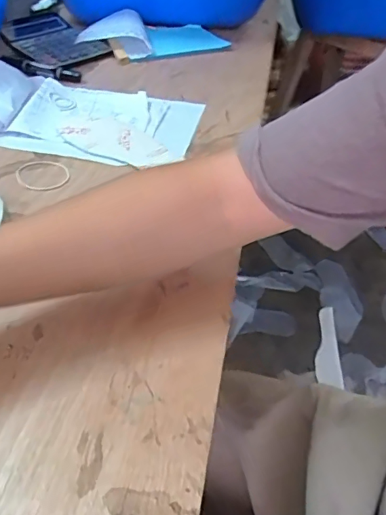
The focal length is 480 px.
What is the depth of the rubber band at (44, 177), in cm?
50.4
